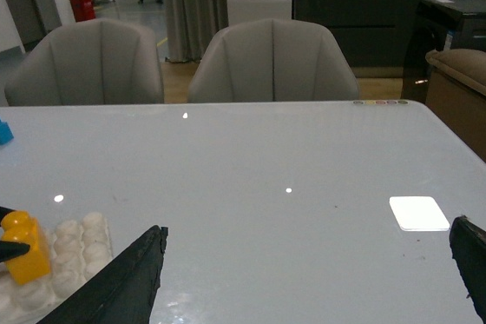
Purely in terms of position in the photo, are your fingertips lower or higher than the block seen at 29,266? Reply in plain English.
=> The fingertips are higher in the photo.
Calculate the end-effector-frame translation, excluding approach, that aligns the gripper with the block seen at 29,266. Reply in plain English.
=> 25.8 cm to the left and 21.6 cm down, roughly.
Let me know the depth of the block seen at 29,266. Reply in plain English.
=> Roughly 36.1 cm.
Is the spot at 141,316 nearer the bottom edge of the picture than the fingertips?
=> Yes.
